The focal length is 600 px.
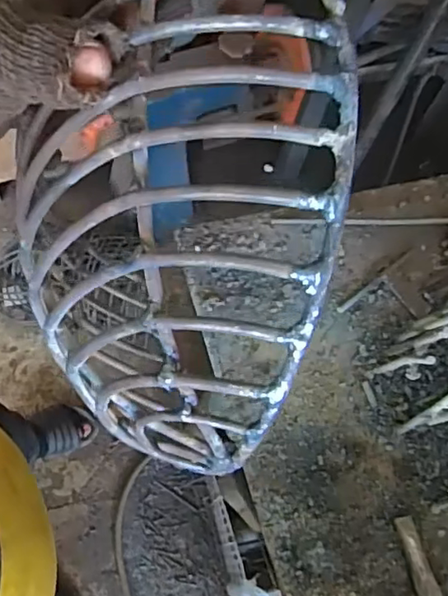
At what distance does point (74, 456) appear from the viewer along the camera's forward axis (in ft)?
4.060

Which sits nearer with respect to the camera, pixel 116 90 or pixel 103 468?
pixel 116 90

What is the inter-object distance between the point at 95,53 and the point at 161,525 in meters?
1.141

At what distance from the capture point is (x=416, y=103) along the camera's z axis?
1.342 meters

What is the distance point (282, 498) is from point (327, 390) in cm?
9.0

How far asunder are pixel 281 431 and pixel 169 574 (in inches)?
34.62

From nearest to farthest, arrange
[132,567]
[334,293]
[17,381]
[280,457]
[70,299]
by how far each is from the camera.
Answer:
[70,299]
[280,457]
[334,293]
[132,567]
[17,381]

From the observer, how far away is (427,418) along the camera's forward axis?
0.414 meters

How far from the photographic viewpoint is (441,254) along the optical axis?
51.7cm

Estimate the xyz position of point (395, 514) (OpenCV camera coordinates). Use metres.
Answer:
(0.122, 0.156, 0.426)

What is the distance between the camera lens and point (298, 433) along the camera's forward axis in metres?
0.437

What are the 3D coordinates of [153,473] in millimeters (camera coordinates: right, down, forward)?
(-151, 377, 1236)

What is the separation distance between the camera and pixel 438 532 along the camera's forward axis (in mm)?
430

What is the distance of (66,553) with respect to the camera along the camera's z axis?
1157 millimetres

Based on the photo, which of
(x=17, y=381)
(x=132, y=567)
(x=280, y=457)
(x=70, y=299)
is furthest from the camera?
(x=17, y=381)

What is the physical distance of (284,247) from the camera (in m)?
0.496

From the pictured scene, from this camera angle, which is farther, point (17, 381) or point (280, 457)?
point (17, 381)

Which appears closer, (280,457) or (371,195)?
(280,457)

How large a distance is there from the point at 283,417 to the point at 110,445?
0.906 metres

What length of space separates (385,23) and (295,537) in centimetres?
109.9

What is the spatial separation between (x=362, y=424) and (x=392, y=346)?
0.065 m

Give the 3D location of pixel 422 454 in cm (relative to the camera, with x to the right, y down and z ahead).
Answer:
(14.6, 11.7, 44.8)

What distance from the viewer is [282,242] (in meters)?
0.495
